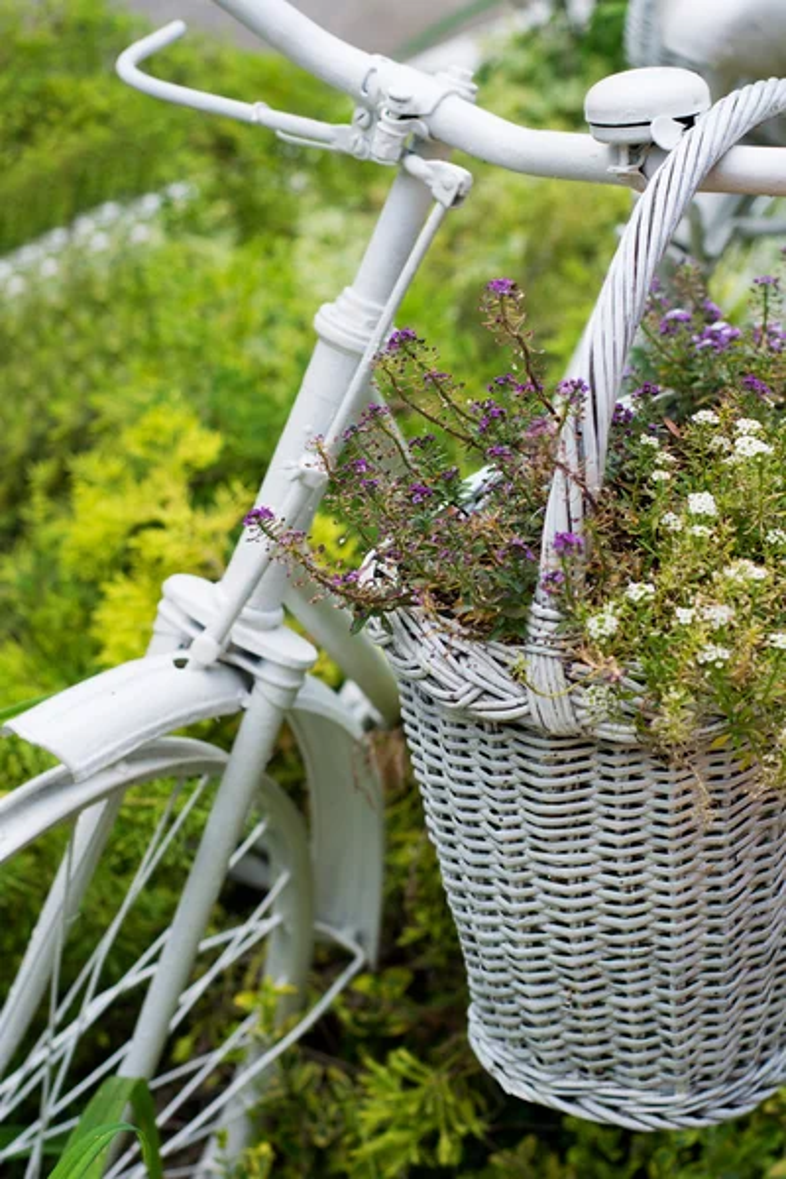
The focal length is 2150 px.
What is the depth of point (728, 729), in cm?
94.4
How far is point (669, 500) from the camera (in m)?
0.980
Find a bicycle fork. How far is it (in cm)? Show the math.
Pixel: (217, 849)
Edges: (134, 1073), (295, 637)
Apparent size = sqrt((295 - 134)**2 + (1073 - 637)**2) = 465 px
Actual size ~ 25.6 cm
Distance from the camera = focal length * actual size / apparent size = 2150 * 25.6 / 465 = 118.4 cm
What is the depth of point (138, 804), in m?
1.375
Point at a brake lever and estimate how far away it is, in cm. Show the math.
Pixel: (230, 105)
Edges: (120, 54), (366, 156)
Apparent size = sqrt((366 - 120)**2 + (156 - 54)**2) = 266 px
Actual size ~ 13.7 cm
Distance from the camera = focal length * actual size / apparent size = 2150 * 13.7 / 266 = 110.7 cm
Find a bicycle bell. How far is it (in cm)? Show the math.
Pixel: (647, 107)
Edges: (586, 116), (708, 95)
Apparent size = sqrt((708 - 586)**2 + (116 - 95)**2) = 124 px
Actual size ~ 5.5 cm
Distance from the camera = focal length * actual size / apparent size = 2150 * 5.5 / 124 = 95.4 cm
